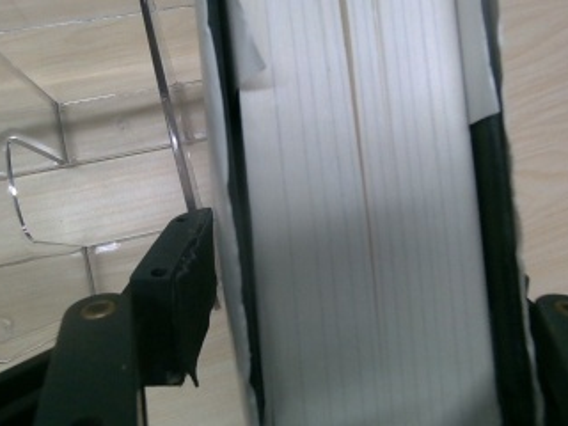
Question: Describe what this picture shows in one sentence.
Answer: A close-up view shows what looks like a thick book with pale page edges and a dark cover between black gripper fingers, with a clear plastic holder on a light wood-grain surface beside it.

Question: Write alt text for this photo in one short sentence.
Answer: Black gripper fingers on either side of a thick, dark-covered book above a light wooden surface.

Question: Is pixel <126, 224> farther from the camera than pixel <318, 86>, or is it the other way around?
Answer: pixel <126, 224>

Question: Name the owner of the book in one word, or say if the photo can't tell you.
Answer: Unknown

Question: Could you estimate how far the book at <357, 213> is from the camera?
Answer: 6.6cm

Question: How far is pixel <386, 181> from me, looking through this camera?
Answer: 6.7cm

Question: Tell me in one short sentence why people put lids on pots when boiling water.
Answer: A lid traps heat, so the water boils faster.

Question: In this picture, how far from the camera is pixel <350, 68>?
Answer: 6.6cm

